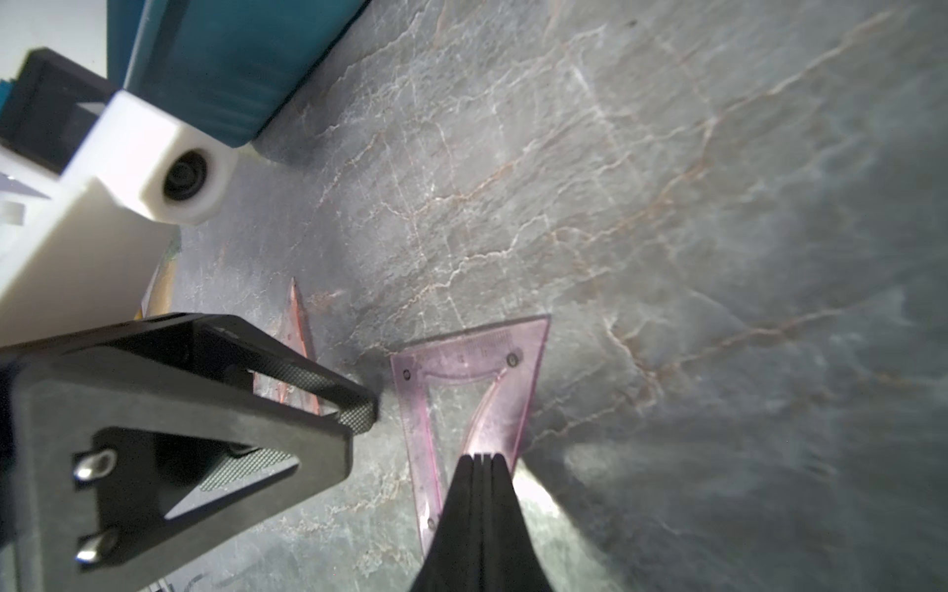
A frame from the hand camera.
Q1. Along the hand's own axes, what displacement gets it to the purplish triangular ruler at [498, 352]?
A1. 0.007 metres to the right, then 0.022 metres up, then 0.026 metres forward

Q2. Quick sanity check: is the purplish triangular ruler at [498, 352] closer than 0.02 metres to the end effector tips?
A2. nope

